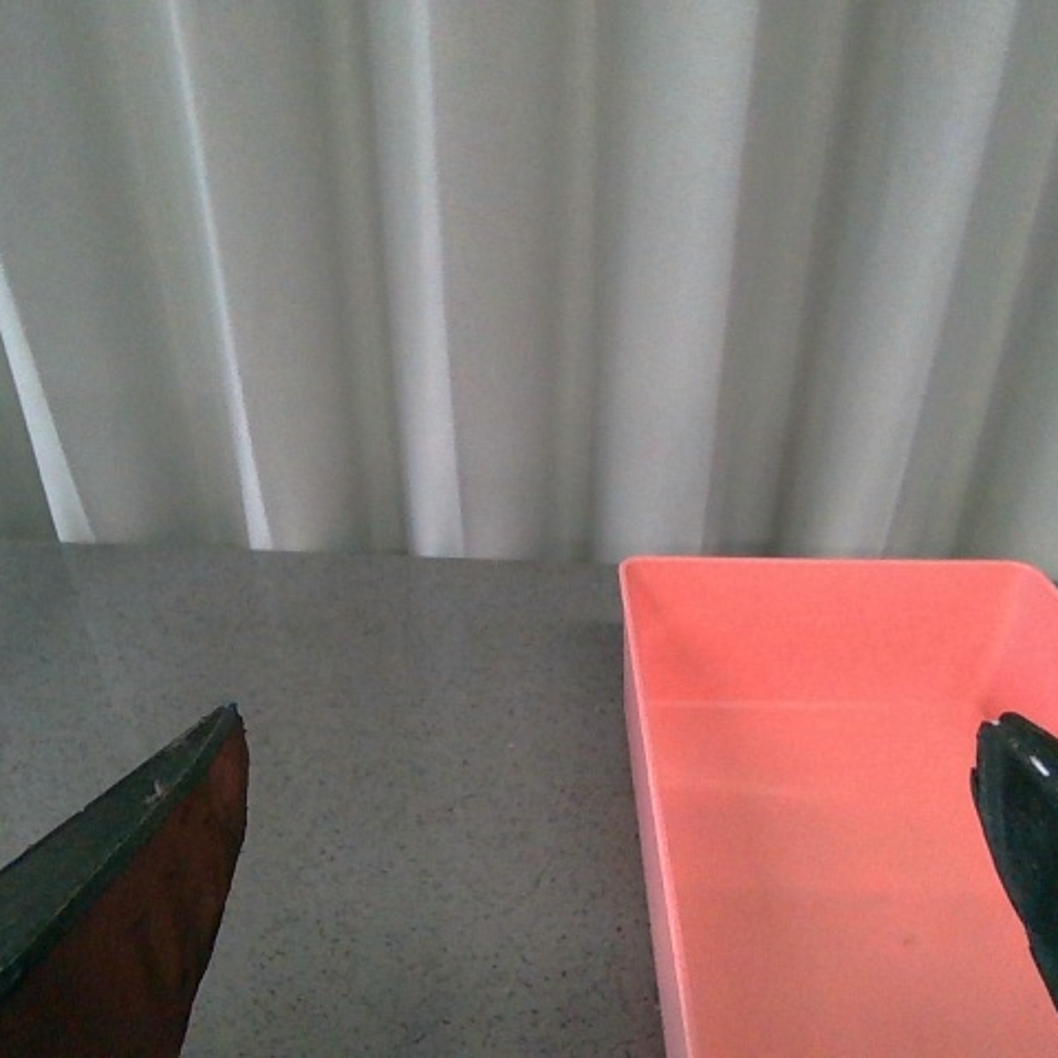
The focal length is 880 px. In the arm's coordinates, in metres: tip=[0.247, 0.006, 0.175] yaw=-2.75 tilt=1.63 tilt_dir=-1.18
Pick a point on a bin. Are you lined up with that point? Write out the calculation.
Bin: at (854, 774)
Spot straight below the gripper: below the image
Gap right in the image ≈ 0.171 m
Gap up in the image ≈ 0.304 m
Image right, in the arm's axes = (cos(yaw), sin(yaw)) = (cos(-2.75), sin(-2.75)) = (-0.924, -0.382)
Image up, in the arm's axes = (-sin(yaw), cos(yaw)) = (0.382, -0.924)
Move = gap right * image right + gap up * image up = 0.171 * (-0.924, -0.382) + 0.304 * (0.382, -0.924) = (-0.042, -0.346) m
Goal = tip + move = (0.247, 0.006) + (-0.042, -0.346) = (0.205, -0.340) m
Length of the move = sqrt((-0.042)^2 + (-0.346)^2) = 0.349 m
Lined up (within 0.02 m)? 0.349 >= 0.02, so no
